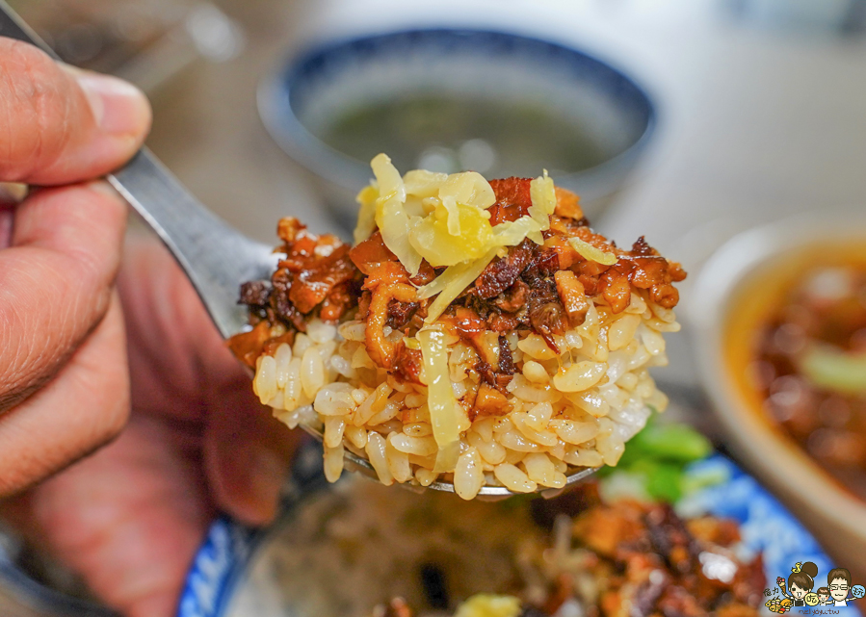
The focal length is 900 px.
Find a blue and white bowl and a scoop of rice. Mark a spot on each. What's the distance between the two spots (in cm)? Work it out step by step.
Blue and white bowl: pixel (456, 78), depth: about 25.4 cm
Scoop of rice: pixel (462, 336), depth: about 13.0 cm
Difference in the image plane: about 6.9 cm
Depth difference = 25.4 - 13.0 = 12.4 cm
Distance = sqrt(difference in the image plane^2 + depth difference^2) = sqrt(6.9^2 + 12.4^2) = 14.2 cm
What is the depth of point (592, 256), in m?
0.130
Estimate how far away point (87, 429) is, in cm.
16.1
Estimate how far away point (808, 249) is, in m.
0.230
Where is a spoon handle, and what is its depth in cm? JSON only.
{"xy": [195, 239], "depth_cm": 15.7}
